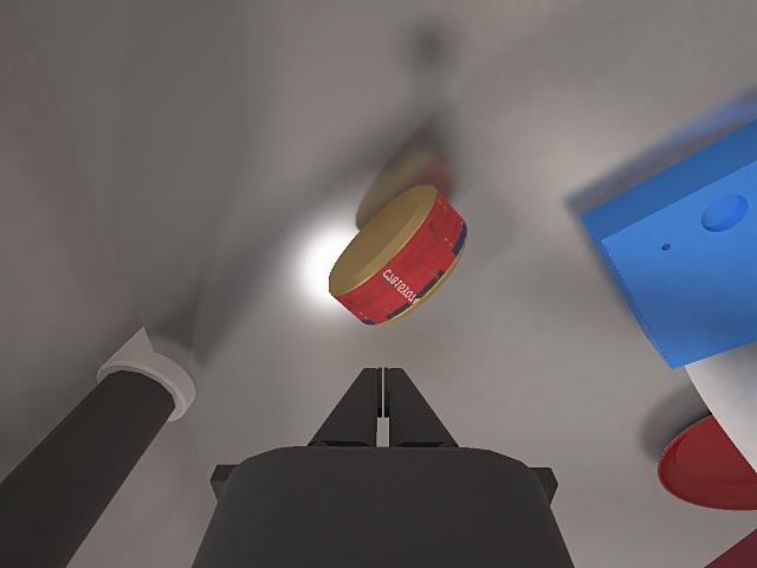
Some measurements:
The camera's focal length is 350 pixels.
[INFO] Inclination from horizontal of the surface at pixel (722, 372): 85 degrees
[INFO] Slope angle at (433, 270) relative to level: 33 degrees
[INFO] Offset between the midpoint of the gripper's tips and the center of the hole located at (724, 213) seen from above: 173 mm
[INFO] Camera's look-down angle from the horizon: 57 degrees
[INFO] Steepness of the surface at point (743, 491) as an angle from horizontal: 28 degrees
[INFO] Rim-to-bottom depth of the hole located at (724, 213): 7 mm
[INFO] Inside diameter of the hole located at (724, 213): 20 mm
